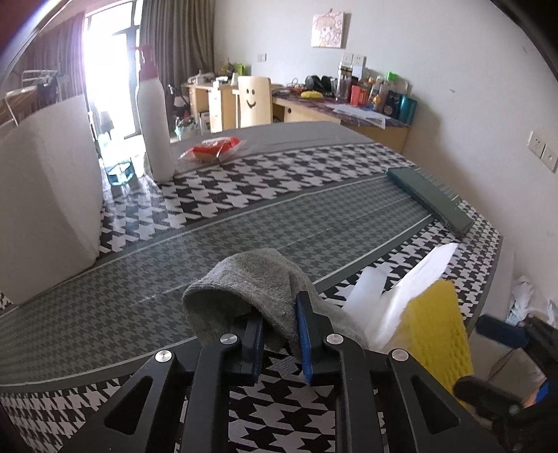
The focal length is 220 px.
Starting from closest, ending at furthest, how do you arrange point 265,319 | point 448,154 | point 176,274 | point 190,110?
point 265,319 < point 176,274 < point 448,154 < point 190,110

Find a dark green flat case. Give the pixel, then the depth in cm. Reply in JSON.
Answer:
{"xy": [432, 199], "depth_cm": 26.0}

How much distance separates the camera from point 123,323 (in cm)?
12.4

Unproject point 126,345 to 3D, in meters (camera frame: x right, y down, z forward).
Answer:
(-0.113, 0.075, 0.113)

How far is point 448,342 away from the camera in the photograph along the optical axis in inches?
4.23

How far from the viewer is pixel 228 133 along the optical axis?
1.309 feet

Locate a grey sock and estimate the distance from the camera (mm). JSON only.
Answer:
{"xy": [251, 279], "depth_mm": 120}

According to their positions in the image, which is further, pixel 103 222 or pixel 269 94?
pixel 269 94

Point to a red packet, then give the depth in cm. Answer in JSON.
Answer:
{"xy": [213, 150], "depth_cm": 28.8}

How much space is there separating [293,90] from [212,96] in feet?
2.950

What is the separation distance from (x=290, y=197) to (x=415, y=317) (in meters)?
0.183

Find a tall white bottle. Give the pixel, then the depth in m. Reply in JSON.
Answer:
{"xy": [153, 122], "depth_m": 0.200}

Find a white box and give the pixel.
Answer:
(45, 202)

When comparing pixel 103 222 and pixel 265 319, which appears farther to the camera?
pixel 103 222

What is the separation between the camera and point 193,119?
79.62 inches

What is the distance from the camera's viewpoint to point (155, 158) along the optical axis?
231 millimetres

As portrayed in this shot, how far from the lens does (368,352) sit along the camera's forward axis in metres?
0.075

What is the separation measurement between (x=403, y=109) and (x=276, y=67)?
1.298m

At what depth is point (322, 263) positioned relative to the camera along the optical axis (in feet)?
0.594

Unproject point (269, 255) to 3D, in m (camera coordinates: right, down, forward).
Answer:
(-0.008, 0.008, 0.141)

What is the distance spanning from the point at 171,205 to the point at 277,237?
0.433 feet

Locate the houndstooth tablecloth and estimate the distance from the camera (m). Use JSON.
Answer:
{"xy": [279, 181], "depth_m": 0.269}

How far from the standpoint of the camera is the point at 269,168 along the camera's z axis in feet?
0.968
